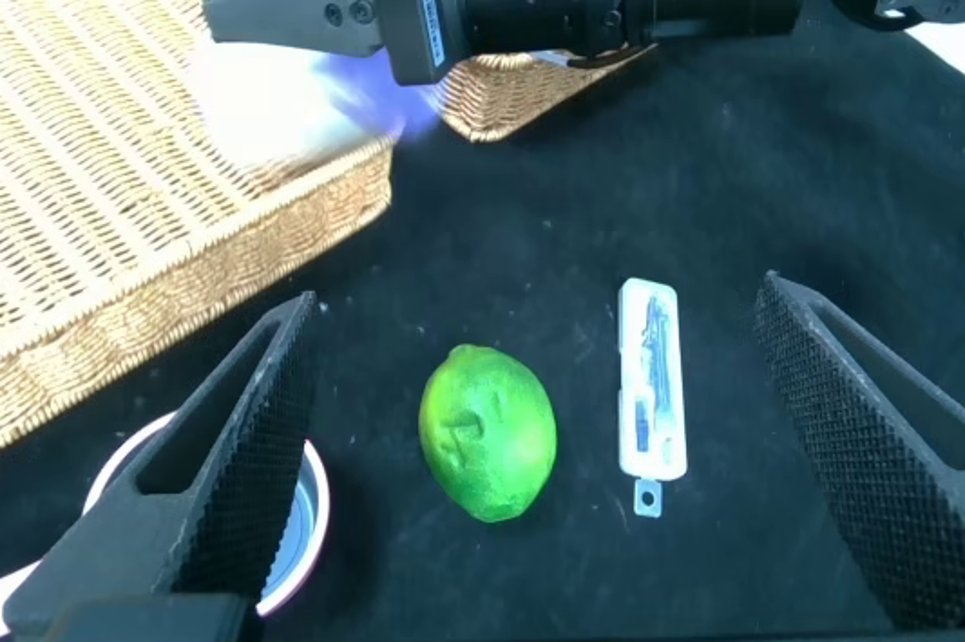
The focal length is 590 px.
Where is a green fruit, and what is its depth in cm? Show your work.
Position in the image: (486, 413)
Edges: (427, 384), (546, 479)
Size in the image = √((546 - 427)² + (479 - 384)²) = 152 px
Actual size ≈ 7.1 cm
Depth = focal length · actual size / size in the image = 590 · 7.1 / 152 = 27.6 cm
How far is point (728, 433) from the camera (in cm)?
35.7
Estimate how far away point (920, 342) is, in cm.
42.8
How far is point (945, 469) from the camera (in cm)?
7.7
